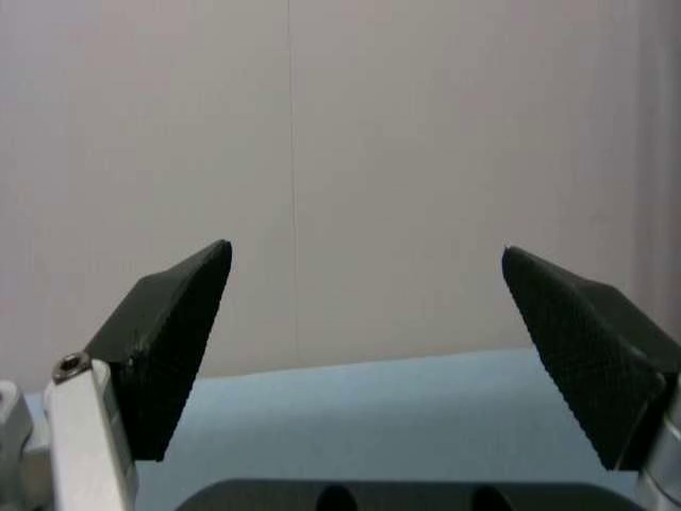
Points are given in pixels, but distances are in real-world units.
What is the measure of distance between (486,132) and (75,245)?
0.815m

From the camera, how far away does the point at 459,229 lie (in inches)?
27.37

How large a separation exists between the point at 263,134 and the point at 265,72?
8.6 centimetres

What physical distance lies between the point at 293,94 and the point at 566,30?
0.576m

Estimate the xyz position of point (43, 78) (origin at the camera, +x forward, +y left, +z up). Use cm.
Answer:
(59.5, 50.8, 23.1)

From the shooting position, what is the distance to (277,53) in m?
0.653

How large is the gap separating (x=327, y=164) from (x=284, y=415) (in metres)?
0.351

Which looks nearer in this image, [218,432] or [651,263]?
[218,432]

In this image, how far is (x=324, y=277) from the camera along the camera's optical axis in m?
0.675

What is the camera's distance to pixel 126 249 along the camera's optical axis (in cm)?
63.6

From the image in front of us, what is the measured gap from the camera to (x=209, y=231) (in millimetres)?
655

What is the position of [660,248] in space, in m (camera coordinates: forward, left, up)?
(0.747, -0.703, 0.013)

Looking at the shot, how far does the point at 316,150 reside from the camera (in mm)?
668

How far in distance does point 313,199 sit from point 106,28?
0.425m

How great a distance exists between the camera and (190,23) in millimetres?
628

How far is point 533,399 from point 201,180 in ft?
2.209

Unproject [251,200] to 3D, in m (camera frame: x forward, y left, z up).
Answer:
(0.658, 0.162, 0.080)

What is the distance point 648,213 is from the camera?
742mm

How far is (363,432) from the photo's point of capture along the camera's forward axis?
0.560 metres
